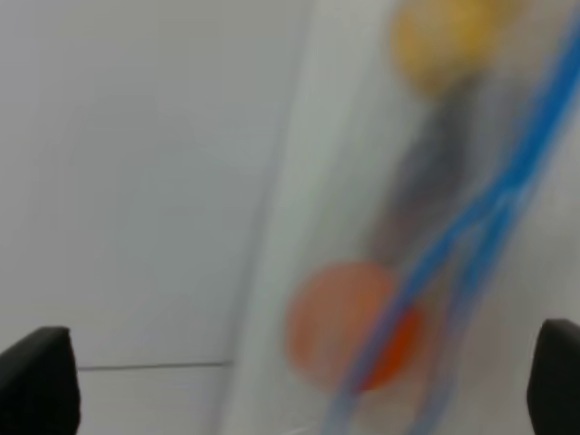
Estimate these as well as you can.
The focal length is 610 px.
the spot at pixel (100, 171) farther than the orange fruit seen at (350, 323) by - 103 mm
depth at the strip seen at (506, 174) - 313 mm
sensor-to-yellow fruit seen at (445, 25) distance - 338 mm
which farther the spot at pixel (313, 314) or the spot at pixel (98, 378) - the spot at pixel (98, 378)
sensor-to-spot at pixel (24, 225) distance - 480 mm
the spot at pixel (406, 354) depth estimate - 349 mm
